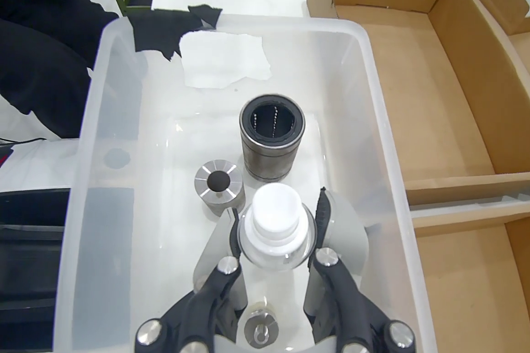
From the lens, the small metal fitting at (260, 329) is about 15.0 cm away.
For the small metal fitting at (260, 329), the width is 2.4 cm.
